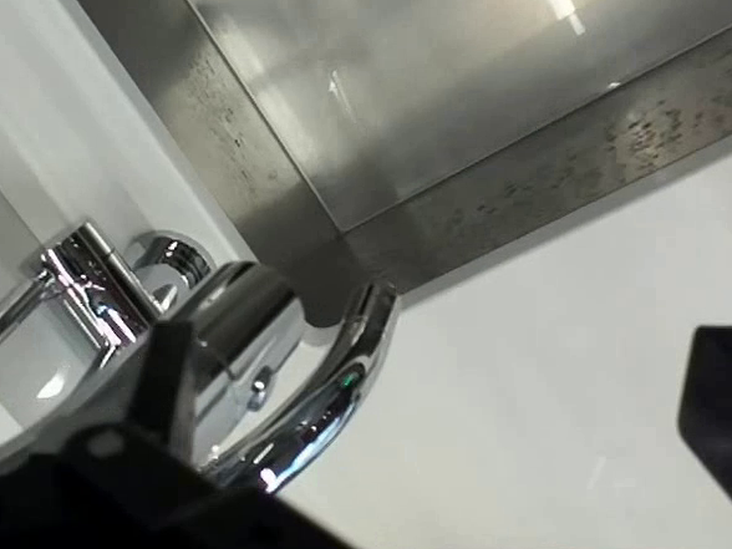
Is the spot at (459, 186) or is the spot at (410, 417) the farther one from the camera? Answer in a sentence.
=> In this photo, of the spot at (459, 186) and the spot at (410, 417), the more distant one is the spot at (459, 186).
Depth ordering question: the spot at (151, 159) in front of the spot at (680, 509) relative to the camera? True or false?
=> True.
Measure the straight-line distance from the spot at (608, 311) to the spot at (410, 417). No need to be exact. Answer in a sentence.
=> Measured point to point, the spot at (608, 311) and the spot at (410, 417) are 12 centimeters apart.
